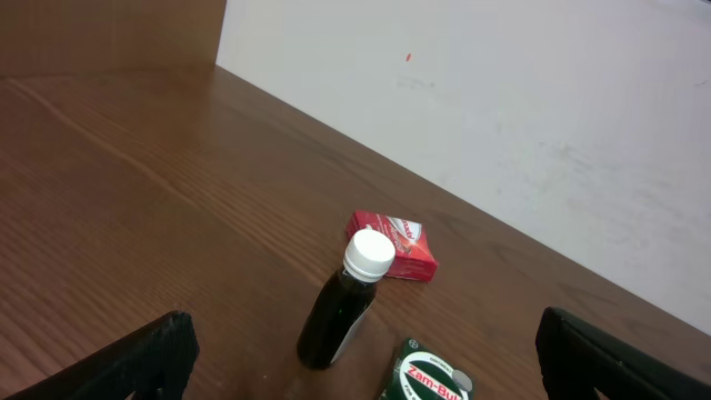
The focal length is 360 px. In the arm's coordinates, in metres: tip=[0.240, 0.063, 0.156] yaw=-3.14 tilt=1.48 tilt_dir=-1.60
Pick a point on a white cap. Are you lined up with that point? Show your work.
White cap: pixel (369, 257)
Where the gripper would land if lowered straight down: below the image
Offset right in the image ≈ 0.030 m
Offset up in the image ≈ 0.104 m
Image right, in the arm's axes = (cos(yaw), sin(yaw)) = (cos(-3.14), sin(-3.14)) = (-1.000, -0.002)
Image up, in the arm's axes = (-sin(yaw), cos(yaw)) = (0.002, -1.000)
Move = offset right * image right + offset up * image up = 0.030 * (-1.000, -0.002) + 0.104 * (0.002, -1.000) = (-0.030, -0.104) m
New position = tip + move = (0.240, 0.063) + (-0.030, -0.104) = (0.210, -0.041) m
Distance to move = sqrt((-0.030)^2 + (-0.104)^2) = 0.108 m
Lined up (within 0.02 m)? 0.108 >= 0.02, so no
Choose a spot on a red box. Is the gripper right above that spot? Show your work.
Red box: pixel (416, 265)
Where the gripper would land if lowered straight down: below the image
Offset right in the image ≈ 0.121 m
Offset up in the image ≈ 0.222 m
Image right, in the arm's axes = (cos(yaw), sin(yaw)) = (cos(-3.14), sin(-3.14)) = (-1.000, -0.002)
Image up, in the arm's axes = (-sin(yaw), cos(yaw)) = (0.002, -1.000)
Move = offset right * image right + offset up * image up = 0.121 * (-1.000, -0.002) + 0.222 * (0.002, -1.000) = (-0.121, -0.222) m
New position = tip + move = (0.240, 0.063) + (-0.121, -0.222) = (0.119, -0.159) m
Distance to move = sqrt((-0.121)^2 + (-0.222)^2) = 0.253 m
Lined up (within 0.02 m)? 0.253 >= 0.02, so no
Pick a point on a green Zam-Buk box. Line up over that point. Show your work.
Green Zam-Buk box: pixel (426, 379)
Where the gripper would land if lowered straight down: below the image
Offset right in the image ≈ 0.111 m
Offset up in the image ≈ 0.093 m
Image right, in the arm's axes = (cos(yaw), sin(yaw)) = (cos(-3.14), sin(-3.14)) = (-1.000, -0.002)
Image up, in the arm's axes = (-sin(yaw), cos(yaw)) = (0.002, -1.000)
Move = offset right * image right + offset up * image up = 0.111 * (-1.000, -0.002) + 0.093 * (0.002, -1.000) = (-0.111, -0.093) m
New position = tip + move = (0.240, 0.063) + (-0.111, -0.093) = (0.129, -0.030) m
Distance to move = sqrt((-0.111)^2 + (-0.093)^2) = 0.145 m
Lined up already (within 0.02 m)? 0.145 >= 0.02, so no
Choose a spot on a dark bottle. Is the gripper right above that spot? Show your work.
Dark bottle: pixel (347, 295)
Where the gripper would land if lowered straight down: below the image
Offset right in the image ≈ 0.029 m
Offset up in the image ≈ 0.100 m
Image right, in the arm's axes = (cos(yaw), sin(yaw)) = (cos(-3.14), sin(-3.14)) = (-1.000, -0.002)
Image up, in the arm's axes = (-sin(yaw), cos(yaw)) = (0.002, -1.000)
Move = offset right * image right + offset up * image up = 0.029 * (-1.000, -0.002) + 0.100 * (0.002, -1.000) = (-0.029, -0.100) m
New position = tip + move = (0.240, 0.063) + (-0.029, -0.100) = (0.211, -0.037) m
Distance to move = sqrt((-0.029)^2 + (-0.100)^2) = 0.104 m
Lined up (within 0.02 m)? 0.104 >= 0.02, so no
